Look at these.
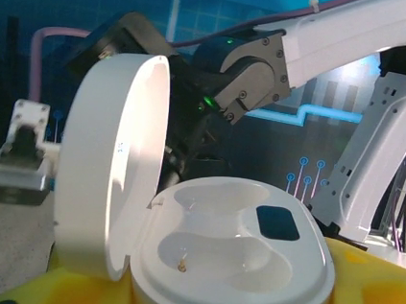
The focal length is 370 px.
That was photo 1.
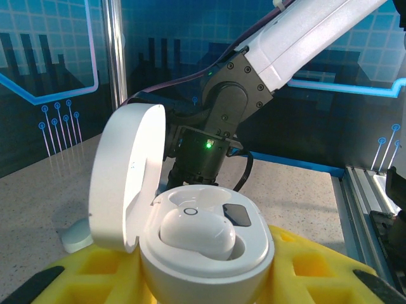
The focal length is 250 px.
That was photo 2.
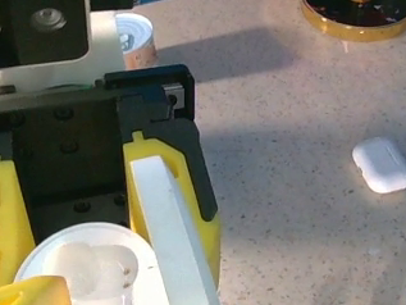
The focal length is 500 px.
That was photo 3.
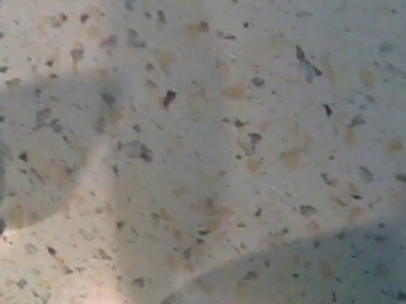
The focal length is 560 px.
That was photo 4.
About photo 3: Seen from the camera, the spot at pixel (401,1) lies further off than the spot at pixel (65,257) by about 488 millimeters.
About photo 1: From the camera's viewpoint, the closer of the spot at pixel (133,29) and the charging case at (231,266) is the charging case at (231,266).
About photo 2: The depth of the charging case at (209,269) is 63 millimeters.
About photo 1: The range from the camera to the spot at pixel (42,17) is 695 millimeters.
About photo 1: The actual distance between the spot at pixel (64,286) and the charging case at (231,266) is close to 31 millimeters.
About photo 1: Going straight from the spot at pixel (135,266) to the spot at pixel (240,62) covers 236 millimeters.
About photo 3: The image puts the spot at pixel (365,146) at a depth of 478 millimeters.
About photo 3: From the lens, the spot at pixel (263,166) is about 500 millimeters away.
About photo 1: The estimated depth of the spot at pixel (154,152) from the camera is 103 millimeters.
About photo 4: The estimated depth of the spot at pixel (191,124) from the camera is 106 millimeters.
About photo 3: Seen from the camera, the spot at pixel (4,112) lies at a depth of 178 millimeters.
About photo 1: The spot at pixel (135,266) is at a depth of 72 millimeters.
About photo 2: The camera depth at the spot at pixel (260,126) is 729 millimeters.
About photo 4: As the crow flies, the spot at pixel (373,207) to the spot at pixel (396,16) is 34 millimeters.
